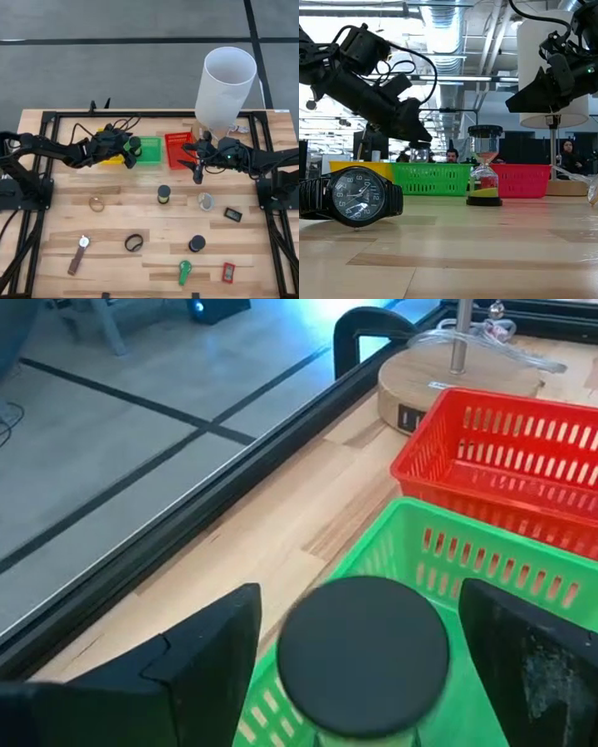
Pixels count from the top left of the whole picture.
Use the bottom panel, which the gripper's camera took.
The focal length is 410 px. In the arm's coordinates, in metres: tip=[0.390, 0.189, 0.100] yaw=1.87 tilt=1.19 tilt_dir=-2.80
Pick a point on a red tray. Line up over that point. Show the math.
Red tray: at (557, 467)
Going straight down, the gripper lands at: (375, 745)
Offset right in the image ≈ 0.142 m
Offset up in the image ≈ 0.170 m
Image right, in the arm's axes = (cos(yaw), sin(yaw)) = (cos(1.87), sin(1.87)) = (-0.295, 0.956)
Image up, in the arm's axes = (-sin(yaw), cos(yaw)) = (-0.956, -0.295)
Move = offset right × image right + offset up × image up = 0.142 × (-0.295, 0.956) + 0.170 × (-0.956, -0.295) = (-0.204, 0.086) m
Target = tip + move = (0.390, 0.189) + (-0.204, 0.086) = (0.186, 0.275) m
Distance to move = √((-0.204)² + 0.086²) = 0.221 m
Lined up already (within 0.02 m)? 0.221 ≥ 0.02, so no
